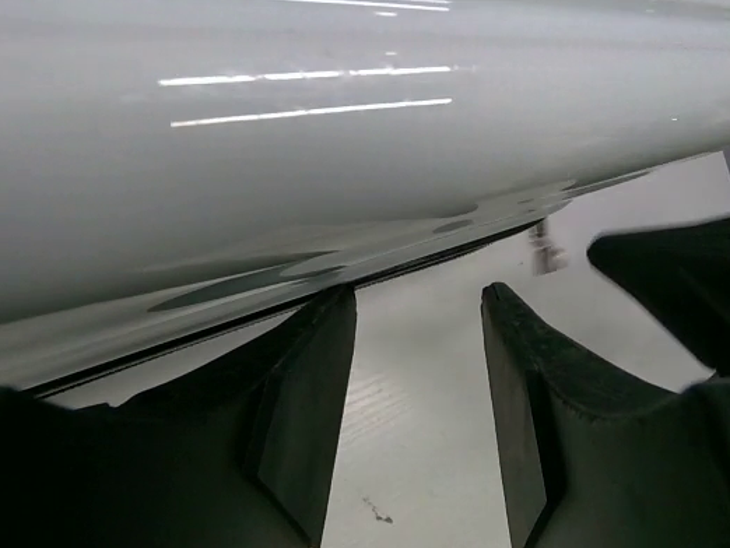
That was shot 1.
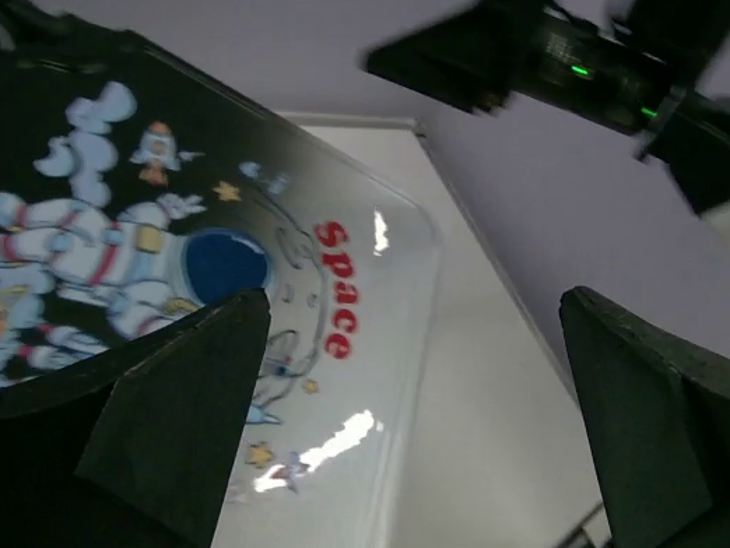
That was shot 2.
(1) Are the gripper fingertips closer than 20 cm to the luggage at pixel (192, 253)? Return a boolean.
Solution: false
